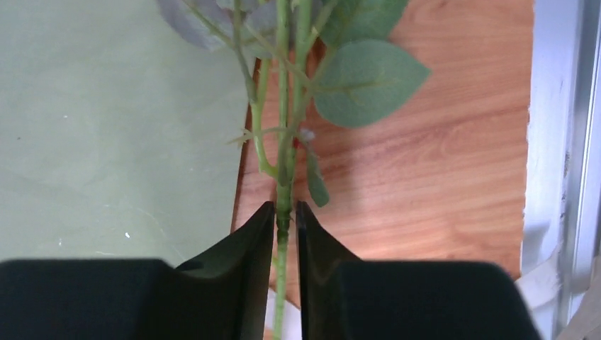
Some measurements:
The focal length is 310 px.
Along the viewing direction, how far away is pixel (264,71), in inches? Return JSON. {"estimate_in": 4.9}
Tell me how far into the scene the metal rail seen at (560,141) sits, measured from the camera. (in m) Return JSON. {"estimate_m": 0.144}
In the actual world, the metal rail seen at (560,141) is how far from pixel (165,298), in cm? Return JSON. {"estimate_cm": 18.1}
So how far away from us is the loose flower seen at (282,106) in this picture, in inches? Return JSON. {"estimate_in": 5.1}
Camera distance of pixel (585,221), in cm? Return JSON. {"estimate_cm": 16.1}
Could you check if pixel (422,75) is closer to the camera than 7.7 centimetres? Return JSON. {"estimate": false}
